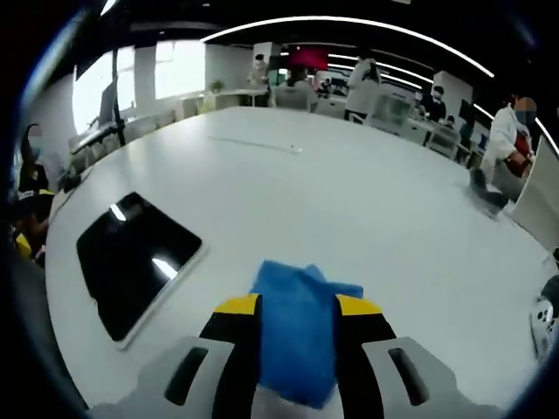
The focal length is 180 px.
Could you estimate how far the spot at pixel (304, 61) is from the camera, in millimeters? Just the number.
2123

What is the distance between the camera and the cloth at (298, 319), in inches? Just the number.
4.9

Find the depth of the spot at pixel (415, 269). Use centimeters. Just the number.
17.8

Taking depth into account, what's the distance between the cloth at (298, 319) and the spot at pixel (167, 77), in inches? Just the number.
229.3

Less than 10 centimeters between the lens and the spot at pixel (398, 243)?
nope

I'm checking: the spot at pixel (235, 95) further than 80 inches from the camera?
yep

